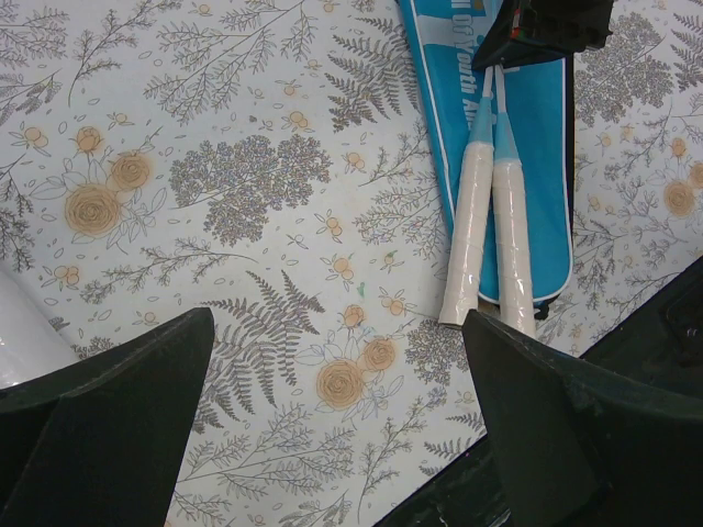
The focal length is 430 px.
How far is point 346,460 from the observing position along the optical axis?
353 millimetres

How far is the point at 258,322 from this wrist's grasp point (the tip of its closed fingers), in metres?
0.21

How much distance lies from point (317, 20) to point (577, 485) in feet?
1.32

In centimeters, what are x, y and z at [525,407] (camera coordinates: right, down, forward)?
(4.3, 3.3, 10.2)

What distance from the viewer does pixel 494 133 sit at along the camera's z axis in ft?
1.23

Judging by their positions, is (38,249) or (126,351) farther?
(38,249)

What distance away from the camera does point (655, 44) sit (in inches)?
18.12

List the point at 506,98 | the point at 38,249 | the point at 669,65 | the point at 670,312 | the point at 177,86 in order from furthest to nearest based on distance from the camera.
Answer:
the point at 669,65 > the point at 670,312 > the point at 506,98 > the point at 177,86 > the point at 38,249

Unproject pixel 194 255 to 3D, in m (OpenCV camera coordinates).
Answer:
(-0.117, -0.010, 0.341)

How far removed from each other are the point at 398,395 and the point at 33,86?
38.0 centimetres

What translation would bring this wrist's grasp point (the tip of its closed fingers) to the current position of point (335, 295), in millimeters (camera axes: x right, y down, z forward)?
(-5, 6, 214)

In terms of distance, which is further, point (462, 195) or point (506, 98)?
point (506, 98)

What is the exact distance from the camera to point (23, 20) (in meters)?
0.33

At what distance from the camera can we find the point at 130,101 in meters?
0.34

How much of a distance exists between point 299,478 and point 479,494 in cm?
16.2

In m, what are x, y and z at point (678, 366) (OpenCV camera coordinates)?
(0.341, 0.100, 0.433)

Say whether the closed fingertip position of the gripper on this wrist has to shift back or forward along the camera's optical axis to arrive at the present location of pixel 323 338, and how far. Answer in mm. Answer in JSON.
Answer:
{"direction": "forward", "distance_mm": 208}

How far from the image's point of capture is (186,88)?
13.79 inches

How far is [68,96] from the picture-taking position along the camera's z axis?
33.1cm

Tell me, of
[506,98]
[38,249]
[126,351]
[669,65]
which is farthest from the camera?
[669,65]

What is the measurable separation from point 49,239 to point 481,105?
368mm

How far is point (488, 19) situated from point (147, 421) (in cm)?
44.5

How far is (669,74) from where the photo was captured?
462mm

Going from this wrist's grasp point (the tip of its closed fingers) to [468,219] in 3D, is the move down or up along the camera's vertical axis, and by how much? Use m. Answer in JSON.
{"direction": "up", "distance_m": 0.058}

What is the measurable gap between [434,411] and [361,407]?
0.214 ft

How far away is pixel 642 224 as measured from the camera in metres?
0.44

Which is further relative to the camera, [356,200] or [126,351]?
[356,200]
